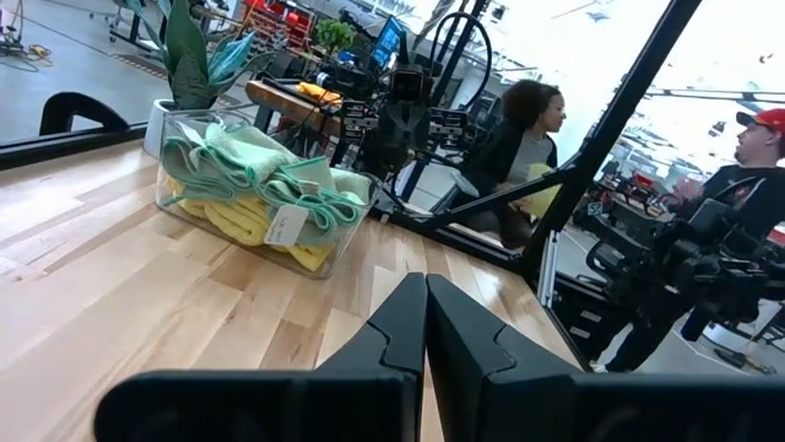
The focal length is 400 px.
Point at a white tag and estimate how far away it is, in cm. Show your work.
Location: (287, 222)
Opposite edges: (272, 219), (300, 232)
Apparent size = √((300 − 272)² + (232 − 219)²) = 31 px
Physical size ≈ 3.3 cm
Distance from the camera = focal length × physical size / apparent size = 400 × 3.3 / 31 = 42.6 cm
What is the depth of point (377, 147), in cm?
72.8
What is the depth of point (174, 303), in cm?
34.5
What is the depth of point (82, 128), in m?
0.573
